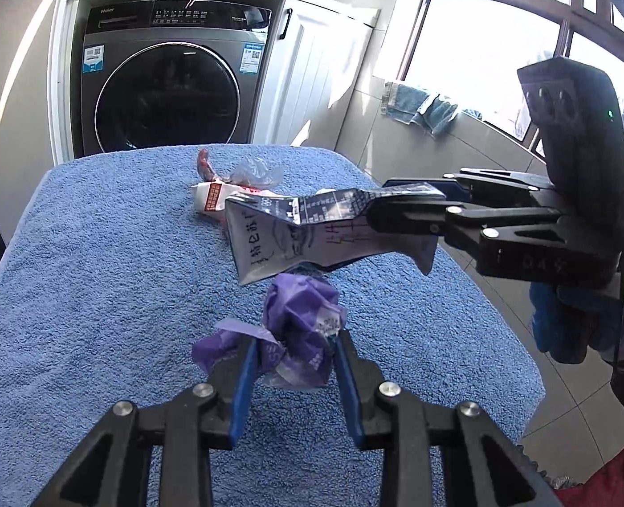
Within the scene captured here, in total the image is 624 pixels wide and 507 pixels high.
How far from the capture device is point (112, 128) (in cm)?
60.6

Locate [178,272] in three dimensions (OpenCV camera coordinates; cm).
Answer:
(-11.9, 1.6, 22.5)

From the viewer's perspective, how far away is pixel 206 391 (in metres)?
0.072

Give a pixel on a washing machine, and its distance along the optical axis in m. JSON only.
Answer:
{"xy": [167, 78], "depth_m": 0.603}

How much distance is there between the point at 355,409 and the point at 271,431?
0.352 feet

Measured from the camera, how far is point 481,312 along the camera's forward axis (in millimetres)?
299

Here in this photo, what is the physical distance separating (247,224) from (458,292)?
0.960ft

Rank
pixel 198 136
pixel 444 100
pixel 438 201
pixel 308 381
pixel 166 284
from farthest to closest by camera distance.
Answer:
pixel 198 136 → pixel 444 100 → pixel 166 284 → pixel 438 201 → pixel 308 381

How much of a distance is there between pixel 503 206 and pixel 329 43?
100.8 centimetres

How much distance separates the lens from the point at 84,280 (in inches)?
7.13

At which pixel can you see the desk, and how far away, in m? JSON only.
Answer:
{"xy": [91, 287], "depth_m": 0.181}

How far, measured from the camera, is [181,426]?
5.7 cm

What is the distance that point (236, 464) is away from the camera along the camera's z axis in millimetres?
125

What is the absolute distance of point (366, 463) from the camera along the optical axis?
14.2 centimetres

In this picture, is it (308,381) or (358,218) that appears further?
(358,218)

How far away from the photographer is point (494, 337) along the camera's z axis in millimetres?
272

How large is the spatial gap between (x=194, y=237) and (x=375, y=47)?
107.5 cm

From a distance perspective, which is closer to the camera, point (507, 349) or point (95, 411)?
point (95, 411)

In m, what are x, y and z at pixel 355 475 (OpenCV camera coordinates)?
(0.031, 0.144, 0.134)
